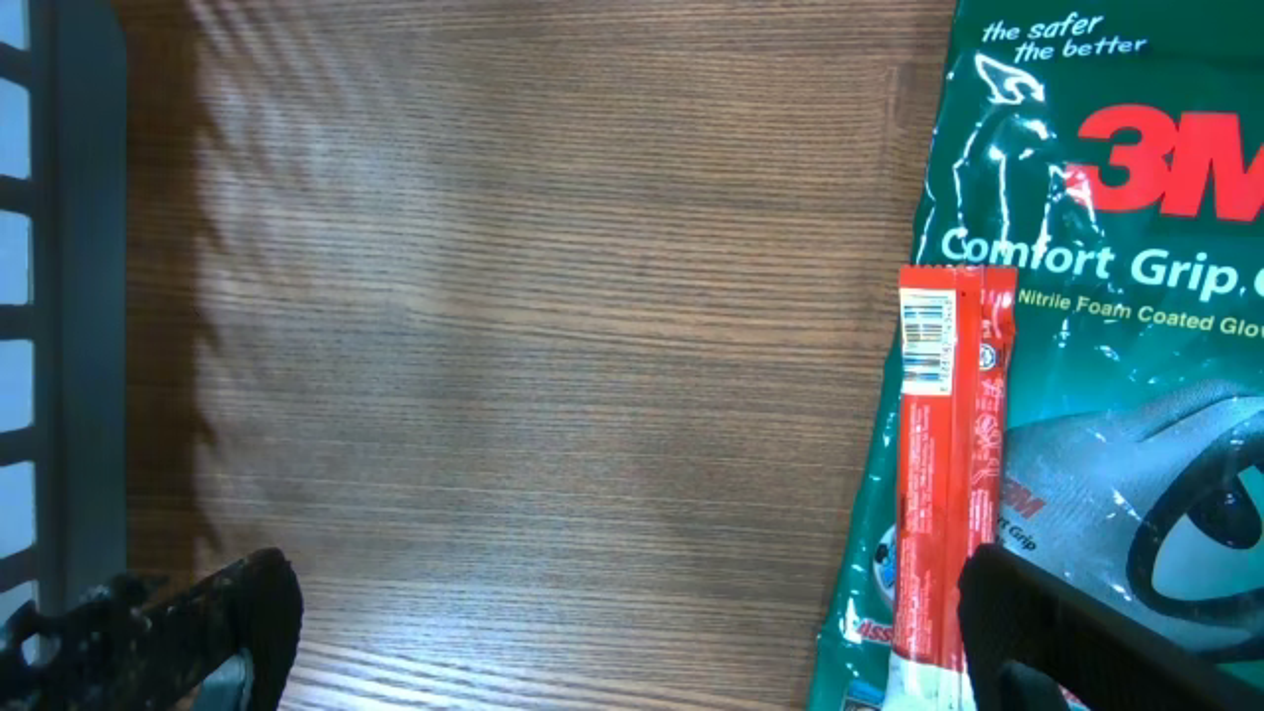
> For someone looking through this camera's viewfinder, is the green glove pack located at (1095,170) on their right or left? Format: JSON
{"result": "right"}
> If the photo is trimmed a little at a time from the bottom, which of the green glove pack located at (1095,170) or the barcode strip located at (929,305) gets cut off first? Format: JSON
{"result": "the barcode strip"}
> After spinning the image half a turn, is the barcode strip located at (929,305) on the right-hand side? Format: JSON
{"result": "no"}
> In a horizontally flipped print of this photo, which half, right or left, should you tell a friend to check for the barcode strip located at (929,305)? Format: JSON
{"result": "left"}
